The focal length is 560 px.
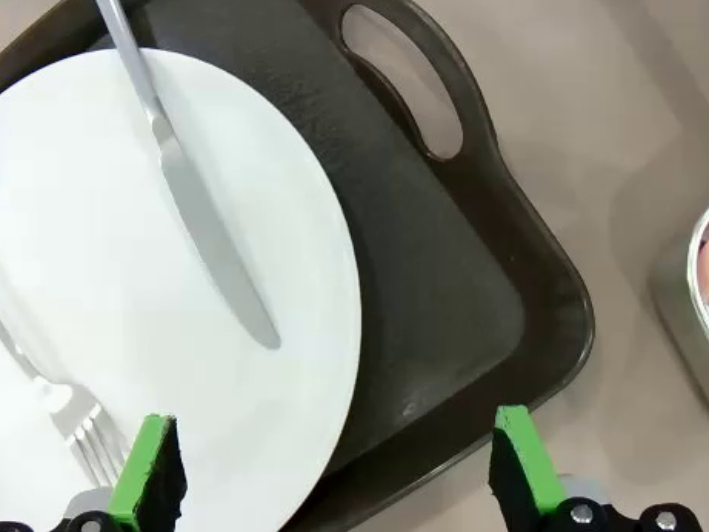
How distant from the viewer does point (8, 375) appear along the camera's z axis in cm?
23.4

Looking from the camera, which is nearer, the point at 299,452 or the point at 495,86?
the point at 299,452

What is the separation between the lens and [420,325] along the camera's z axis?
0.768ft

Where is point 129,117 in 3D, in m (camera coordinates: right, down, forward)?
(-0.102, -0.068, 0.236)

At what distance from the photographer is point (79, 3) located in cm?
24.5

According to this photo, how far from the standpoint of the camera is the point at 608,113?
0.239 m

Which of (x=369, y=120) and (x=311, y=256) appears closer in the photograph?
(x=311, y=256)

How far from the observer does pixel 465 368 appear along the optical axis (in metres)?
0.231

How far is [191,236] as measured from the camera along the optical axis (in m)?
0.233

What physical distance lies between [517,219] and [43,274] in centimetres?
21.4

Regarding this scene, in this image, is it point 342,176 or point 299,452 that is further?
point 342,176

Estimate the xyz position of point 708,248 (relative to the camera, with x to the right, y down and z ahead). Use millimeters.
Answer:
(133, -7, 182)

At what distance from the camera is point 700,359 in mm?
202

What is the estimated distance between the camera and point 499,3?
0.812 feet

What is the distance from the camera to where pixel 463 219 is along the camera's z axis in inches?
9.34

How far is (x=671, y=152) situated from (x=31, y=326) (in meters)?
0.316

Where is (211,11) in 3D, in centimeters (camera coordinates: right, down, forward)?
(-7.1, -12.9, 25.6)

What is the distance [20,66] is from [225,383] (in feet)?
0.658

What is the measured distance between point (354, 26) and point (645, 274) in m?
0.177

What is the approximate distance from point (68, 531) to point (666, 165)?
268 mm

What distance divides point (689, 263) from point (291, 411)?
0.161 metres
